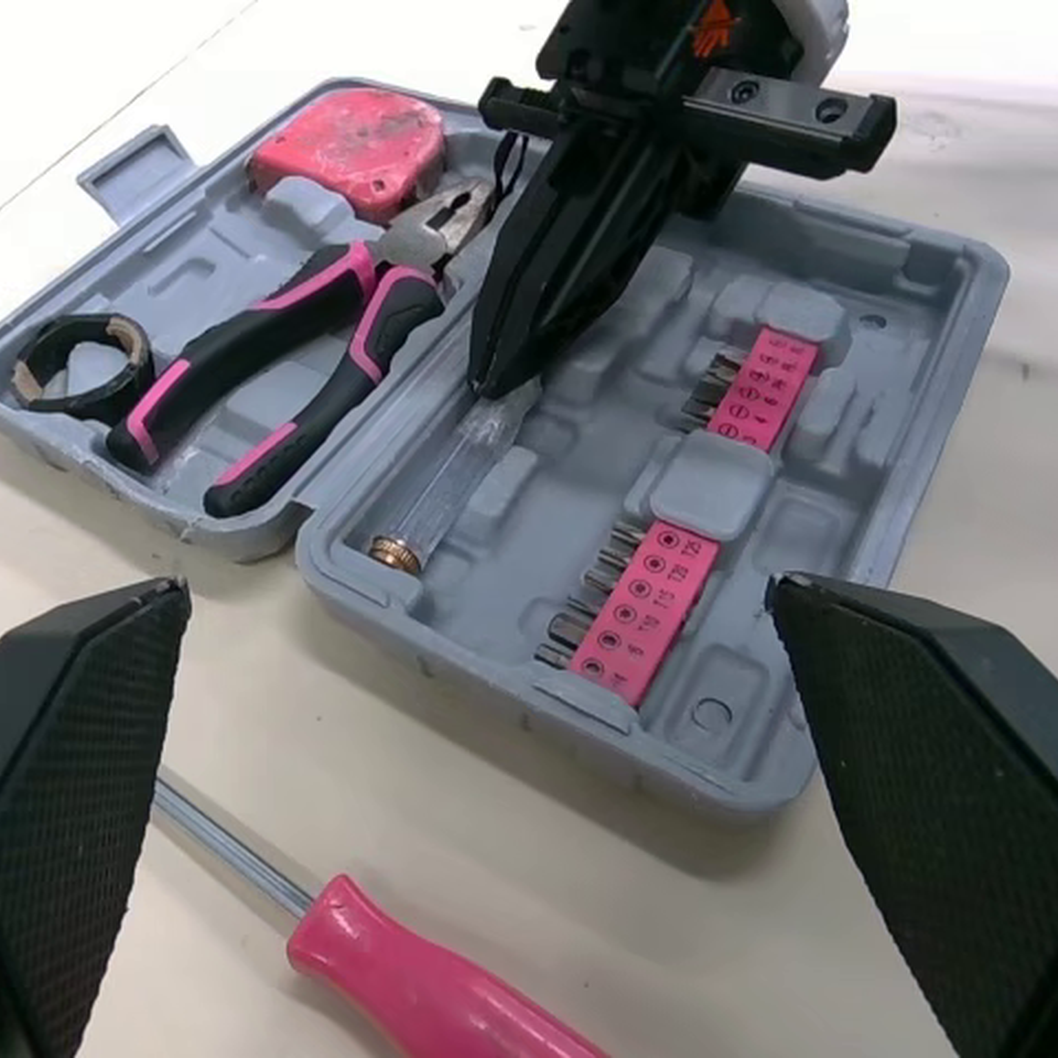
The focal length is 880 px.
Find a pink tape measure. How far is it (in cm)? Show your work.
Pixel: (347, 150)
Edge pixels: (280, 130), (438, 171)
Span in the image = √((438 - 280)² + (171 - 130)²) = 163 px
Actual span ≈ 6.3 cm
Distance from the camera = focal length × actual span / span in the image = 880 × 6.3 / 163 = 34.0 cm
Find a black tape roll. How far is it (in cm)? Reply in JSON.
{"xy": [76, 364], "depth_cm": 26.5}
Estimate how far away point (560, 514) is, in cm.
21.6
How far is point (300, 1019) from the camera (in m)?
0.163
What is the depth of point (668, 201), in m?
0.226
